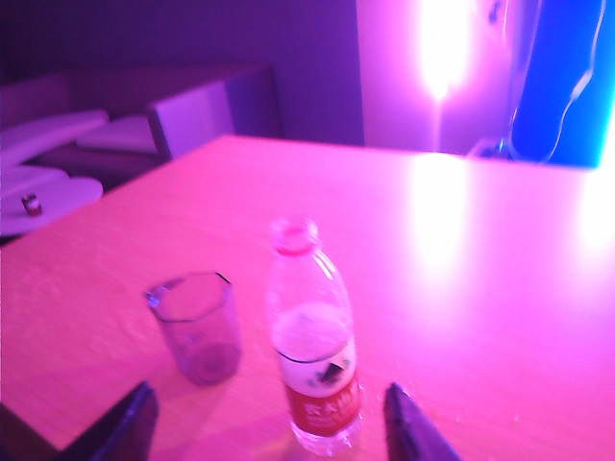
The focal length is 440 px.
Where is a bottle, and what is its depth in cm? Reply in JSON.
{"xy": [308, 304], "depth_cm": 31.3}
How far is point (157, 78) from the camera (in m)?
2.524
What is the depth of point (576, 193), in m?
0.732
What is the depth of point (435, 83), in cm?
165.8
